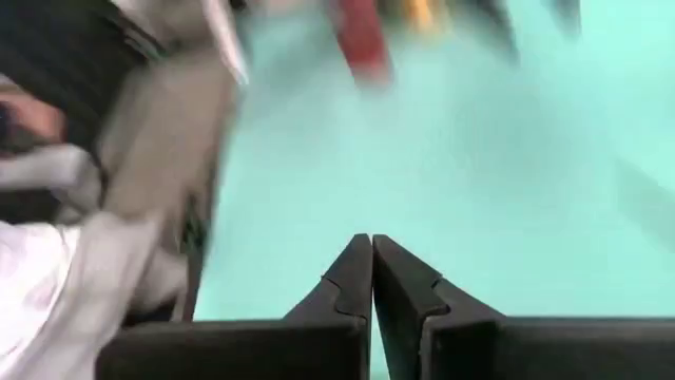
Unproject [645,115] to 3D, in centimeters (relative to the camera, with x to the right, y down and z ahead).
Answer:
(27.9, -6.9, 31.3)

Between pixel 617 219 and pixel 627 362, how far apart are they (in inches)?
12.36

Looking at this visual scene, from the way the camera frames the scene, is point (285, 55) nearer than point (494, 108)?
No

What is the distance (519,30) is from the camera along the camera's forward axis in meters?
0.415

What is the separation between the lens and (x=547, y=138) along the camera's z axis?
0.335m

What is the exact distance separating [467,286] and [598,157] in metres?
0.169

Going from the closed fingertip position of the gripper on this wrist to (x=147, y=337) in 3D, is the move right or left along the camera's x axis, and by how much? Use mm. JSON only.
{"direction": "left", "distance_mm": 30}

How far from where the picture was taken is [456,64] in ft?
1.392

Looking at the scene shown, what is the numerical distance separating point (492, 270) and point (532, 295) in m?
0.035

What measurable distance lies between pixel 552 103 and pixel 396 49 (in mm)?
216

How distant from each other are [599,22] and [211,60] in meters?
0.595

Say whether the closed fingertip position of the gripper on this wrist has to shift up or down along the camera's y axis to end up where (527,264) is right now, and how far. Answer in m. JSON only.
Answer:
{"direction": "down", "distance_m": 0.044}

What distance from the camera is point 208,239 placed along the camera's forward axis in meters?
0.427

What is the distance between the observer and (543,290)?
0.900 feet

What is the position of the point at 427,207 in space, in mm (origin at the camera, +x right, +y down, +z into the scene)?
(84, 17, 343)

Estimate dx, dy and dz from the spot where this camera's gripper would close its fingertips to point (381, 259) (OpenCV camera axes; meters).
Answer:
(-0.001, -0.001, -0.024)

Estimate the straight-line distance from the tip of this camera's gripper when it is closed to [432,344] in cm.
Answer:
5.5

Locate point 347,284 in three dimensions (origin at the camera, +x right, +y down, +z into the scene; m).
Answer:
(0.001, 0.019, 0.071)

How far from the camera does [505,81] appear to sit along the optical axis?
0.386 m

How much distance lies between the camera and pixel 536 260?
287 millimetres

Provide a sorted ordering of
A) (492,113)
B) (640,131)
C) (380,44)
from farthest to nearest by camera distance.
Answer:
(380,44) > (492,113) > (640,131)

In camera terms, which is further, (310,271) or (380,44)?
(380,44)

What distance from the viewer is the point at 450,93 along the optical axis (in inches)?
15.93

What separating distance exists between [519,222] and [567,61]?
0.200 meters

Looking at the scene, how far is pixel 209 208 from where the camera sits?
45.2 centimetres

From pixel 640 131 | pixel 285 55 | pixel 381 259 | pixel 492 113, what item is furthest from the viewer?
pixel 285 55

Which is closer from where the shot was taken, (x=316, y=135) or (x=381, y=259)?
(x=381, y=259)
